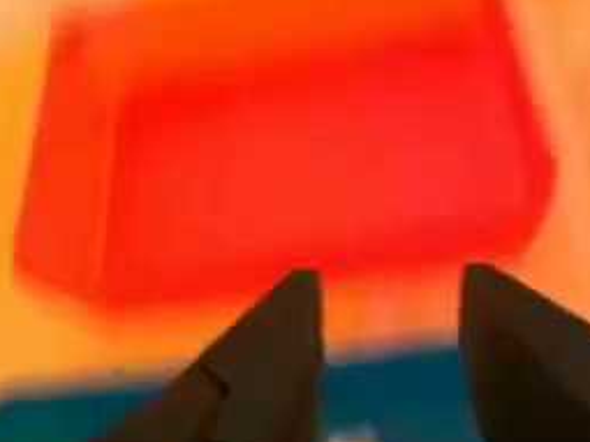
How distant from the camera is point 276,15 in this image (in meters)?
0.442

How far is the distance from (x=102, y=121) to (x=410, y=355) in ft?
0.826

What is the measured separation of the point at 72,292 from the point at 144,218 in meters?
0.062

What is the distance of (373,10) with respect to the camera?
1.435ft

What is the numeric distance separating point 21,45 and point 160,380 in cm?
33.0

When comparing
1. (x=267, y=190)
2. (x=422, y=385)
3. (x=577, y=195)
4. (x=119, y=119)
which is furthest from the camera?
(x=119, y=119)

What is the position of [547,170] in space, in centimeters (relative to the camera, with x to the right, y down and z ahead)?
(11.4, -2.3, 33.4)

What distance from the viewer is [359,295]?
1.236ft

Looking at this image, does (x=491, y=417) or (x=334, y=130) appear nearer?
(x=491, y=417)

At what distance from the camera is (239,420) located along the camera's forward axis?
2.57 inches

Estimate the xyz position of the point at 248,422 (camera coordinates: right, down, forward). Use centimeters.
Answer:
(-0.4, 1.7, 6.5)

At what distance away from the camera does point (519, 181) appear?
1.252 ft

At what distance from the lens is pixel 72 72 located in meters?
0.433

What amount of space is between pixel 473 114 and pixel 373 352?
0.174 m

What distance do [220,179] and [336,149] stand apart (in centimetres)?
6.8

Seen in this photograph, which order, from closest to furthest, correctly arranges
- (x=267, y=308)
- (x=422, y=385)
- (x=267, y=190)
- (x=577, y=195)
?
(x=267, y=308), (x=422, y=385), (x=577, y=195), (x=267, y=190)

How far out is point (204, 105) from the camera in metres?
0.461

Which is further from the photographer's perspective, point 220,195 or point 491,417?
point 220,195

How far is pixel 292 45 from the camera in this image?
1.509 ft

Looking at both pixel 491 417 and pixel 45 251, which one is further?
pixel 45 251

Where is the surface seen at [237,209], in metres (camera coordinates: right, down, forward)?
(-0.032, -0.007, 0.418)

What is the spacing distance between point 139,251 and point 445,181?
0.171 metres

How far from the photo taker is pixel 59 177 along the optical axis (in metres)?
0.398
